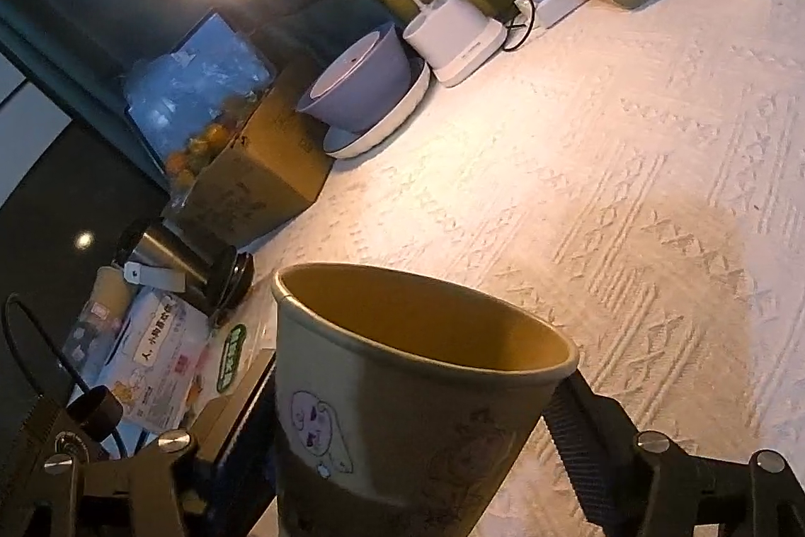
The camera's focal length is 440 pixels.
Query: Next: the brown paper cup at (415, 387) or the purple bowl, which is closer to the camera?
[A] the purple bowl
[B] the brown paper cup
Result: B
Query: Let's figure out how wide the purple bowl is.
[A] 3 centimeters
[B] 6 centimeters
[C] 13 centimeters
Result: C
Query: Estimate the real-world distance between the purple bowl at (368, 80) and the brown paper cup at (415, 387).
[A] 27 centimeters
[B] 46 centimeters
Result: B
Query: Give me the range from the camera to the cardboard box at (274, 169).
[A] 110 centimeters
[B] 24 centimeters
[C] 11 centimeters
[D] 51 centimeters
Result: D
